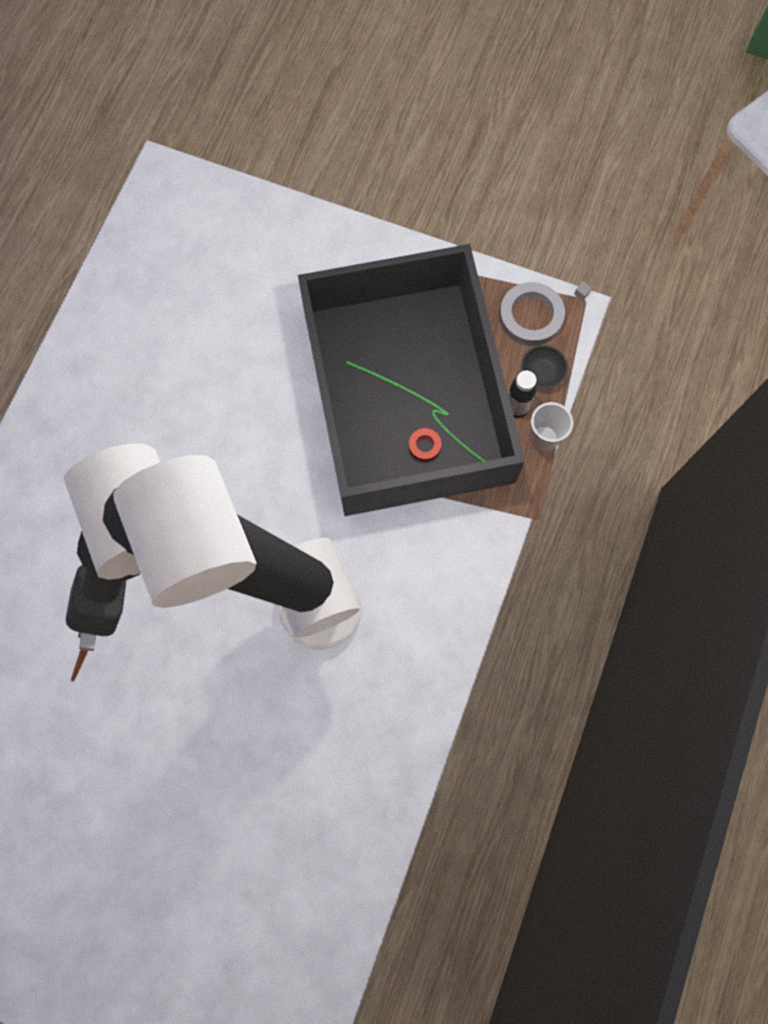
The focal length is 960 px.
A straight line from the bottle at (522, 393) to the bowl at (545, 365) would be 0.14 metres long.
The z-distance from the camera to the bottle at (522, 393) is 1.59 metres.
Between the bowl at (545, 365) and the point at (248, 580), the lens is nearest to the point at (248, 580).
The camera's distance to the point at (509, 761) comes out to 2.36 metres.
